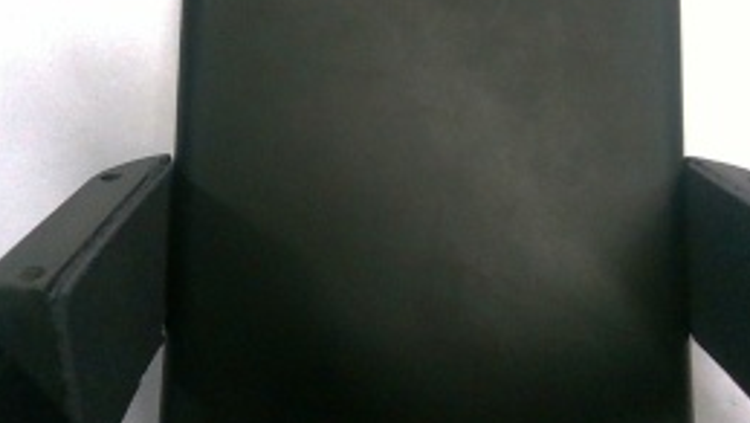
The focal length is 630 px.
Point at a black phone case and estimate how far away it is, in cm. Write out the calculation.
Position in the image: (427, 357)
Endpoints: (178, 162), (679, 162)
Size in the image = 679 - 178 = 501 px
Real size ~ 6.6 cm
Distance = focal length * real size / size in the image = 630 * 6.6 / 501 = 8.3 cm
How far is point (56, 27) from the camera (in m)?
0.106
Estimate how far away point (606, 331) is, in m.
0.081
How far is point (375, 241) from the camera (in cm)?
8.2
